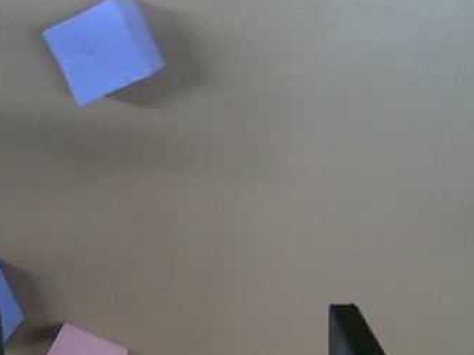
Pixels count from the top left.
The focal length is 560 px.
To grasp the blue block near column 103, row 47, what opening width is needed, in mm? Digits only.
71
